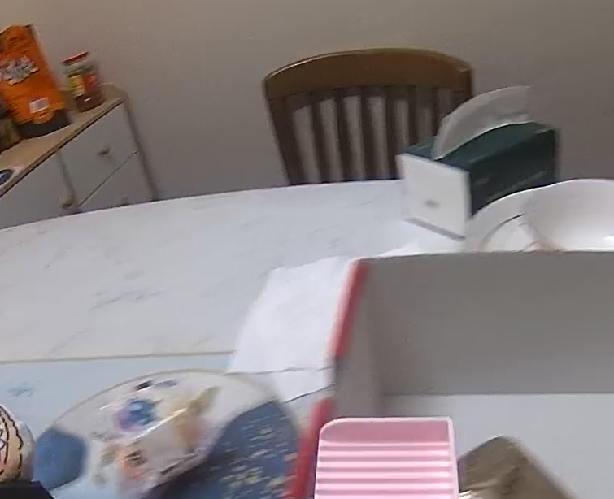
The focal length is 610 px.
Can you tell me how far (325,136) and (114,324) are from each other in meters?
0.883

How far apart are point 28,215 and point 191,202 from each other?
477mm

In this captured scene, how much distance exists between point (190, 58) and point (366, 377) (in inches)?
45.33

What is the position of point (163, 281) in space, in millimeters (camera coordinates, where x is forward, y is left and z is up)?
(603, 145, -29)

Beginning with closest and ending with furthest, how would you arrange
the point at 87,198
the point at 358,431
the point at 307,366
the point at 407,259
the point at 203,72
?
1. the point at 358,431
2. the point at 407,259
3. the point at 307,366
4. the point at 87,198
5. the point at 203,72

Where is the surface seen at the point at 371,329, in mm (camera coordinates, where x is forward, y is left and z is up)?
(363, -39, -48)

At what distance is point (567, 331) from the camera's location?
33.8cm

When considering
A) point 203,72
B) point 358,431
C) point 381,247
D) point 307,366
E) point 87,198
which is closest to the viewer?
point 358,431

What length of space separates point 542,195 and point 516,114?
204 millimetres

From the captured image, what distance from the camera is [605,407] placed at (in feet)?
1.124

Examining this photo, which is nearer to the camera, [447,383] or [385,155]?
[447,383]

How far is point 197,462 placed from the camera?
0.377 meters

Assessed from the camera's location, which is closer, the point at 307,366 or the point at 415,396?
the point at 415,396

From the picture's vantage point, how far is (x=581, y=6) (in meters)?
1.082

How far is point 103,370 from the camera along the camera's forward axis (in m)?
0.494

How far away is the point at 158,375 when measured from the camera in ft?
1.554

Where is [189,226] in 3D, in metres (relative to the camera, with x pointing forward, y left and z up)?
(0.703, 0.137, 0.030)

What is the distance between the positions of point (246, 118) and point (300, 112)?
12.9cm

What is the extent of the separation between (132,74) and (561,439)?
4.291 feet

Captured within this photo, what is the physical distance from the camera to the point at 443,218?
561 millimetres

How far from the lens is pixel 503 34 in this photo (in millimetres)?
1156

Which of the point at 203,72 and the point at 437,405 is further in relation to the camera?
the point at 203,72

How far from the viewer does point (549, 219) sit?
16.35 inches
